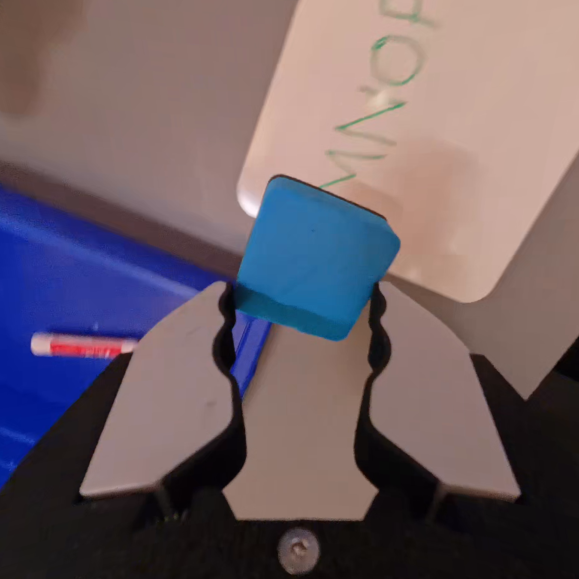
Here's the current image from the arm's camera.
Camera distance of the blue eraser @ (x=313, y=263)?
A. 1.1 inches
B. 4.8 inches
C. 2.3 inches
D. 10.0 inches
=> B
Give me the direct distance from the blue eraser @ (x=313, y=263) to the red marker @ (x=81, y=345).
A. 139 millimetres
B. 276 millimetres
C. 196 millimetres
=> B
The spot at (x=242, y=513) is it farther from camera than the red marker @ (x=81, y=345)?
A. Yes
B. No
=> A
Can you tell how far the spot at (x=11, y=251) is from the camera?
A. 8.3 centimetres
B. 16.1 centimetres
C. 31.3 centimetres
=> C
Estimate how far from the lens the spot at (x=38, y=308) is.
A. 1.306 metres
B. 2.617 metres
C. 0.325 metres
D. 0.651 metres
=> C
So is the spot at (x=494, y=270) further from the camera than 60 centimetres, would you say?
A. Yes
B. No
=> B
